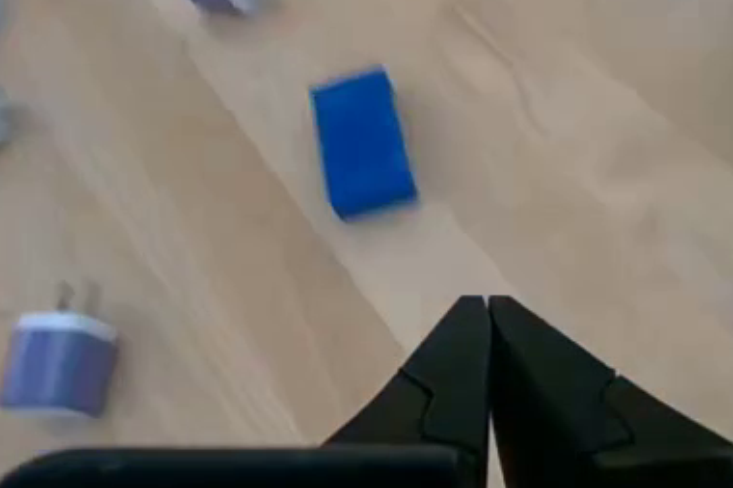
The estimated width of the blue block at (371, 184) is 3 cm.
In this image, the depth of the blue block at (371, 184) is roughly 25 cm.
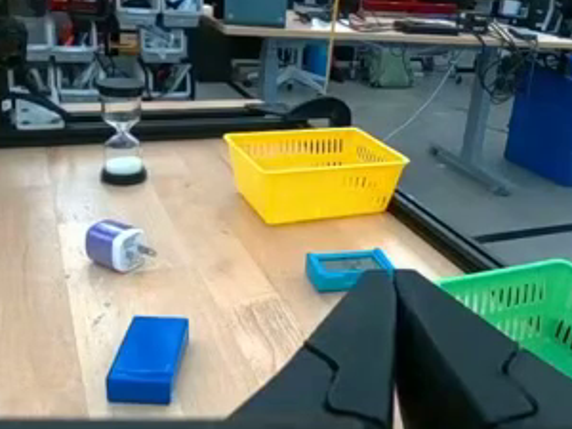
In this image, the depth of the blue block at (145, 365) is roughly 34 cm.
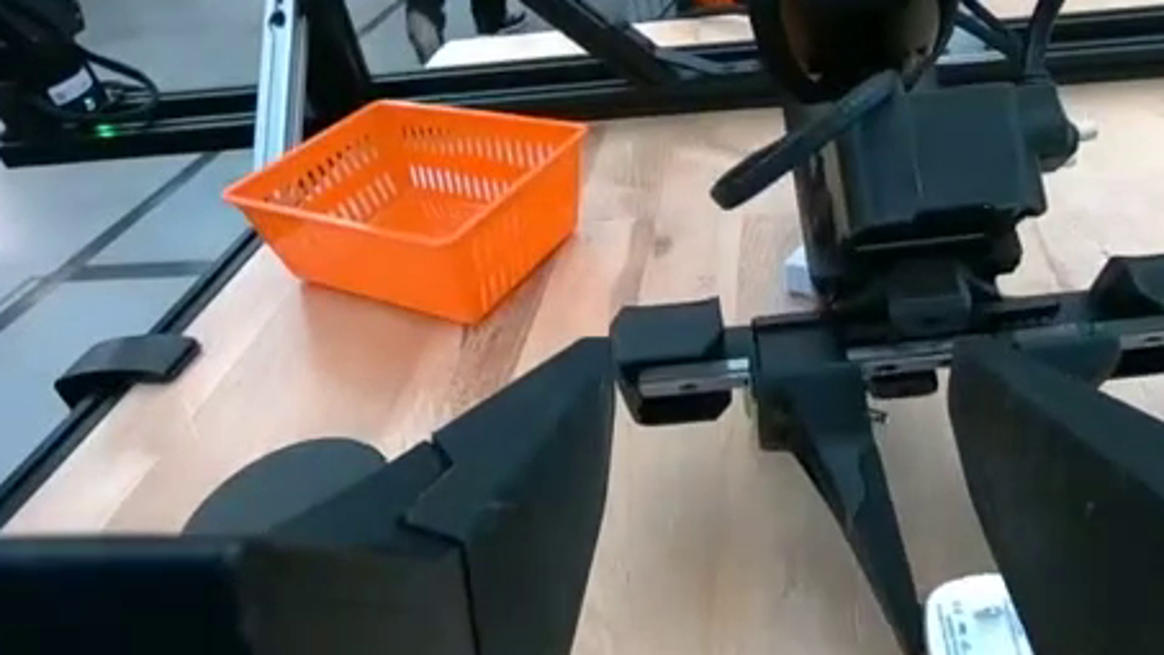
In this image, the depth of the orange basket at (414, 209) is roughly 49 cm.
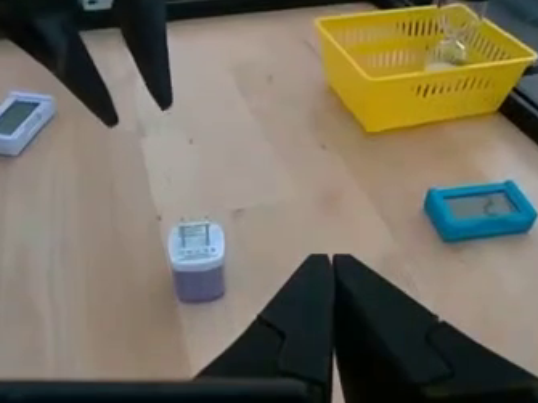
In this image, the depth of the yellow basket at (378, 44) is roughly 47 cm.
